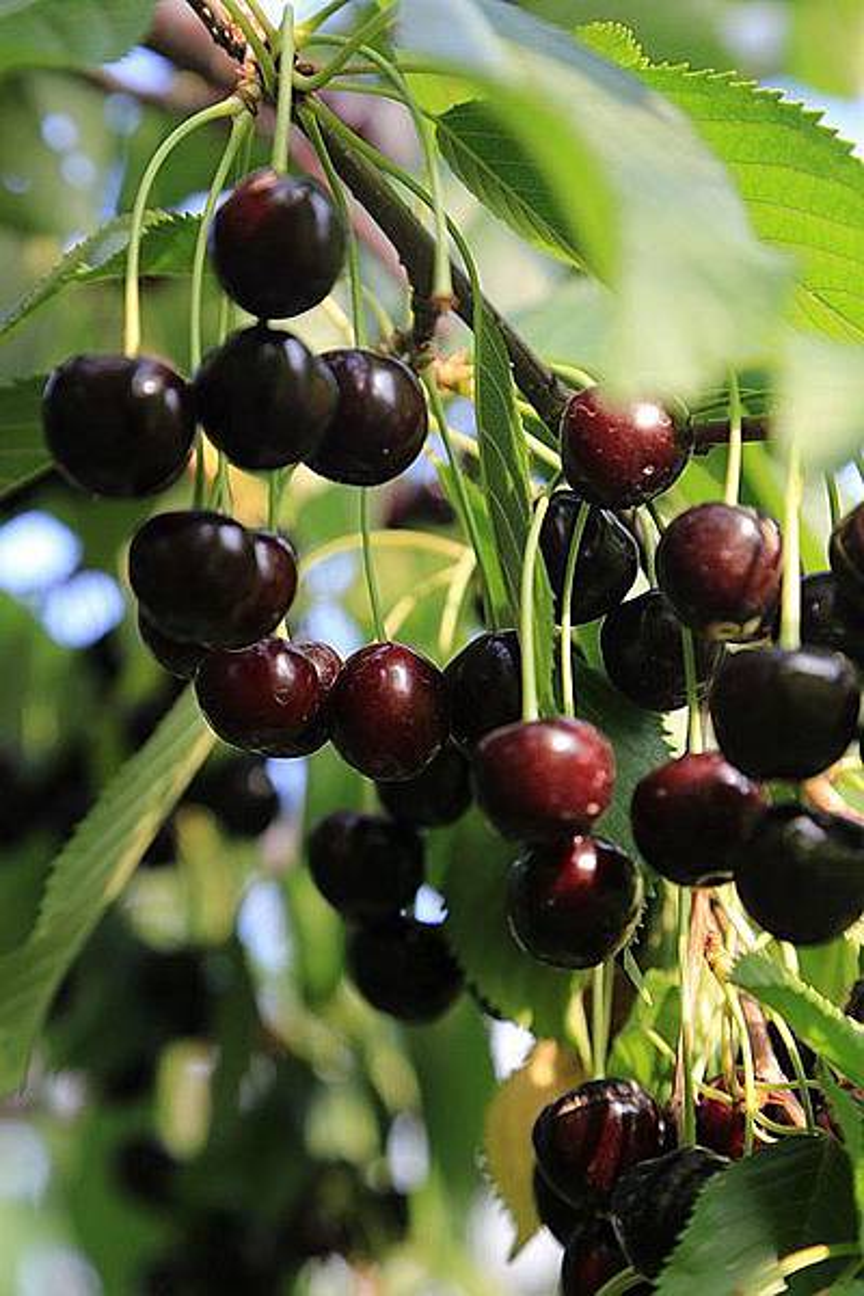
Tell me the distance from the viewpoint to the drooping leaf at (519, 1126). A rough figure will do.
59 centimetres
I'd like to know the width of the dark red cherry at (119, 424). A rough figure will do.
2 centimetres
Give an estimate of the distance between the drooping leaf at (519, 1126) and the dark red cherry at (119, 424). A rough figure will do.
21 centimetres
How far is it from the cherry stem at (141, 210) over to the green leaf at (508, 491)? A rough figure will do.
7 centimetres
